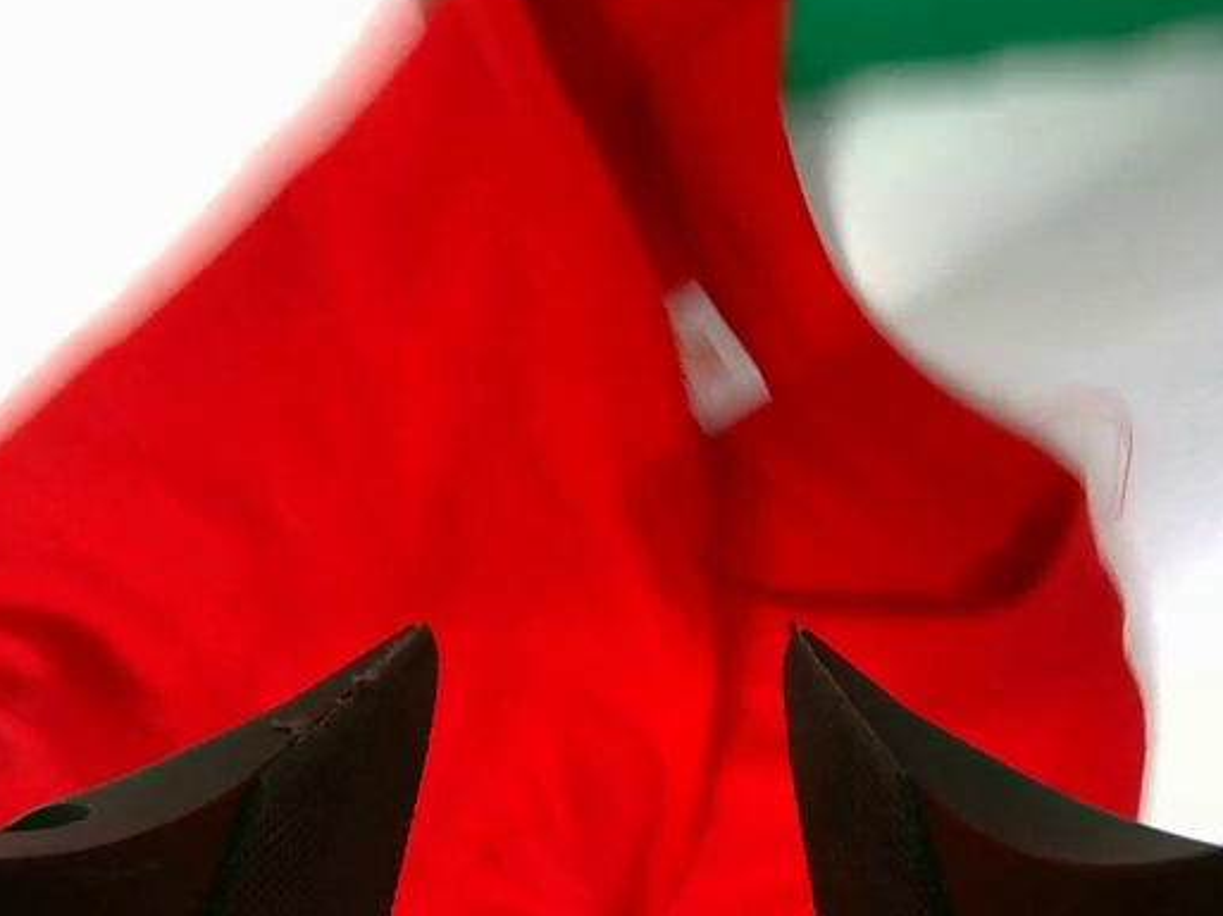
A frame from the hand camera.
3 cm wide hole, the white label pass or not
Yes.
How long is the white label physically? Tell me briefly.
End to end, the white label spans about 3.0 cm.
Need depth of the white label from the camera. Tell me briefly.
The depth of the white label is 20.8 cm.
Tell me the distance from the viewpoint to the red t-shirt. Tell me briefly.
From the lens, the red t-shirt is about 22.6 cm away.
